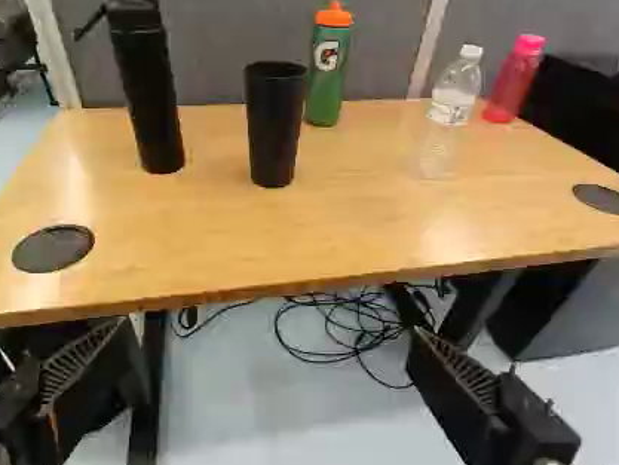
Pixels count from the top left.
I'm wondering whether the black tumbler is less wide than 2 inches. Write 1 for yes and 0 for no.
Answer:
0
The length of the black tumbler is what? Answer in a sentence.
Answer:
A ruler laid along the black tumbler would read about 7.2 inches.
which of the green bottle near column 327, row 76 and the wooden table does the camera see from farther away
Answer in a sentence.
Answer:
Measured from the camera, the farther of the green bottle near column 327, row 76 and the wooden table is the green bottle.
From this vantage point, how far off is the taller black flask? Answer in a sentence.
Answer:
In camera coordinates, the taller black flask has a depth of 19.8 inches.
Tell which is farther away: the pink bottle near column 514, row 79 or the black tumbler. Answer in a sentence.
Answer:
Between the black tumbler and the pink bottle near column 514, row 79, the one that lies farther from the camera is the pink bottle.
